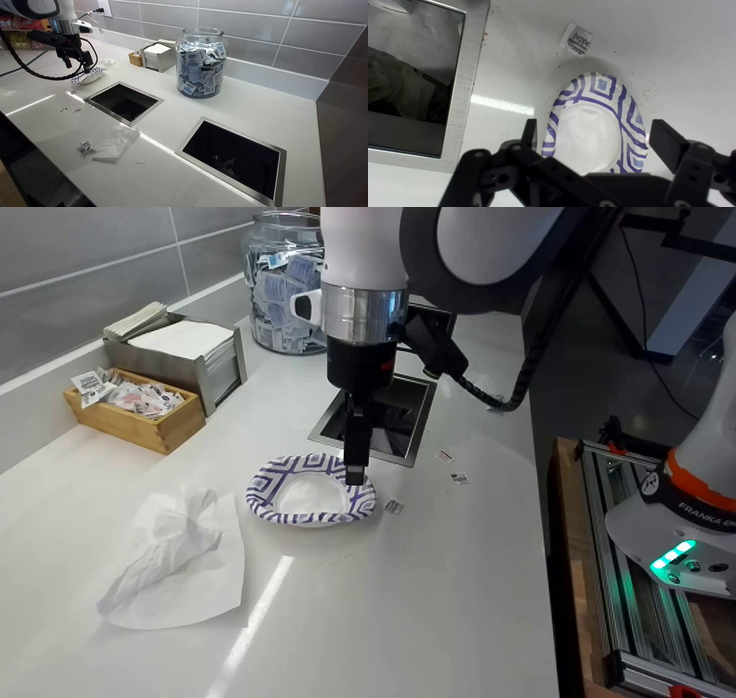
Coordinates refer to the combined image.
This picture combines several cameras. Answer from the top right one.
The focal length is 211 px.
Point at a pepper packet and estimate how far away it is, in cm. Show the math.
Pixel: (577, 40)
Endpoints: (563, 34), (589, 47)
Size in pixels = √((589 − 563)² + (47 − 34)²) = 29 px
Physical size ≈ 3.0 cm
Depth = focal length × physical size ÷ size in pixels = 211 × 3.0 ÷ 29 = 21.8 cm
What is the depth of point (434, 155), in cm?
23.4
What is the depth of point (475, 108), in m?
0.22
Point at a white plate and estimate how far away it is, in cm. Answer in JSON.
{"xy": [586, 137], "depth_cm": 25.5}
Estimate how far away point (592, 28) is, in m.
0.21
